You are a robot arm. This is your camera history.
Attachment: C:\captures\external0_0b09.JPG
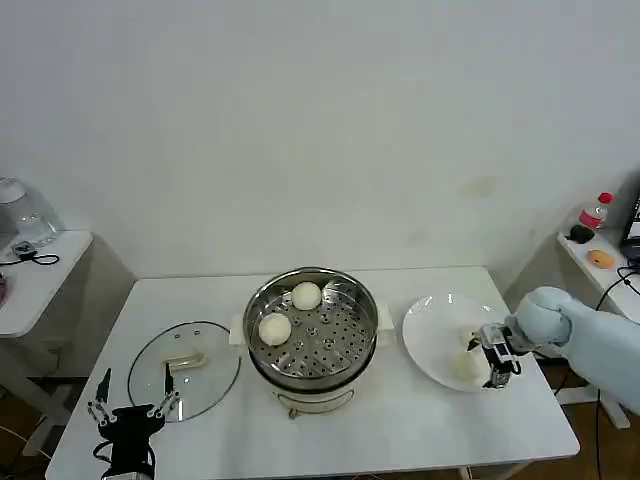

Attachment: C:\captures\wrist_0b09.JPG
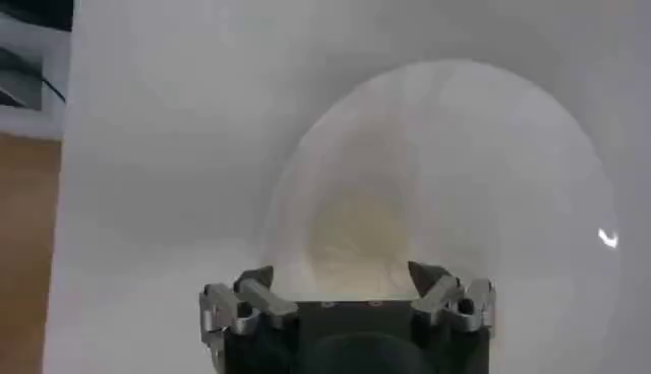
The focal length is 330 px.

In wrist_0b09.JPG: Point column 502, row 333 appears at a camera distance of 29 cm.
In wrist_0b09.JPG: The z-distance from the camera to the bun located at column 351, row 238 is 26 cm.
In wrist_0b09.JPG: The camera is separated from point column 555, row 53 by 30 cm.
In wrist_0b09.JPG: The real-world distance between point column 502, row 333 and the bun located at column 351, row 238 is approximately 17 cm.
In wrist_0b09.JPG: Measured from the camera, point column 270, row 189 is 26 cm away.
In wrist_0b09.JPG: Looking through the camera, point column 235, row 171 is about 25 cm away.
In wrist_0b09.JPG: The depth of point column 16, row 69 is 66 cm.
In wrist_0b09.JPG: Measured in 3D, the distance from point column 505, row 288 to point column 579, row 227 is 9 cm.
